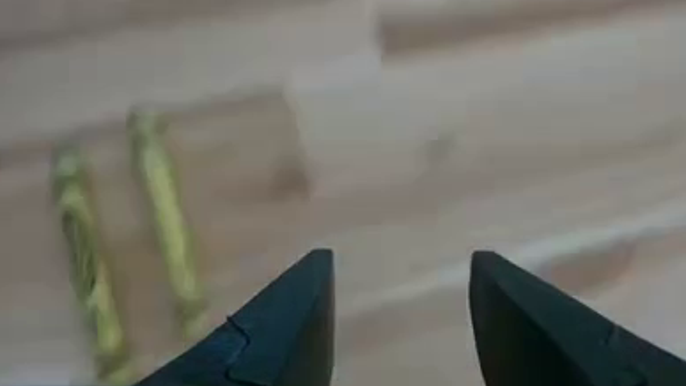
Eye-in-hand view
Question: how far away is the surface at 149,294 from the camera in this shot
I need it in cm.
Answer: 19.5 centimeters

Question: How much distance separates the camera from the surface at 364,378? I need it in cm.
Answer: 19.5 centimeters

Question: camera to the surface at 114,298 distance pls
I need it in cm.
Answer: 19.3 centimeters

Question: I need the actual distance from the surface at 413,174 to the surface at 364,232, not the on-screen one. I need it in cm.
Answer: 2.9 centimeters

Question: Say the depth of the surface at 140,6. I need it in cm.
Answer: 22.0 centimeters

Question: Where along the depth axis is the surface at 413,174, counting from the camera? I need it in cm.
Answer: 21.4 centimeters

